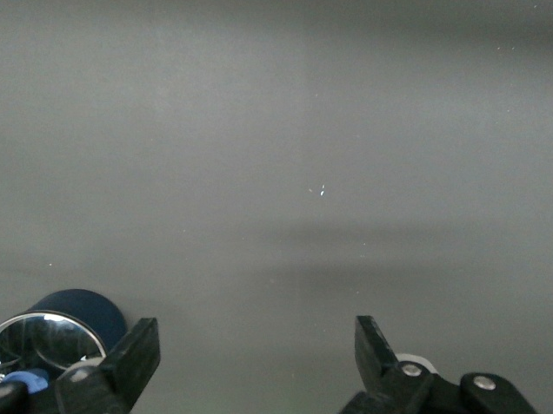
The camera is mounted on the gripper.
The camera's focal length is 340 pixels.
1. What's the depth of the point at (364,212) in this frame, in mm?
It's 544 millimetres away.
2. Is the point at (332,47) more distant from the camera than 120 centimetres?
No
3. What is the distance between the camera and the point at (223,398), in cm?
Looks like 59.7 centimetres.
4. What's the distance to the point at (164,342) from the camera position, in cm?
Looks like 57.0 centimetres.
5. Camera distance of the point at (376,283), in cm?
56.9 centimetres from the camera.
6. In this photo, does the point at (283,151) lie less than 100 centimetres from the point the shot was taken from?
Yes
